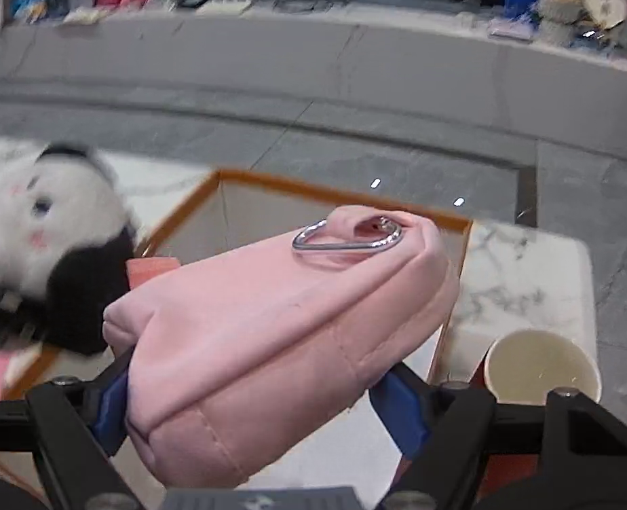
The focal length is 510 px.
Q: Which is nearer in depth, the point at (301, 466) or the point at (93, 141)? Use a full sentence.
A: Of the two, the point at (301, 466) and the point at (93, 141), the one nearest the camera is the point at (301, 466).
Q: Which is closest to the camera between the point at (201, 68) and the point at (361, 57)? Use a full sentence.
A: In the depth comparison of the point at (201, 68) and the point at (361, 57), the closer one is the point at (361, 57).
Q: Is the point at (429, 134) more in the foreground than the point at (145, 180)?
A: No
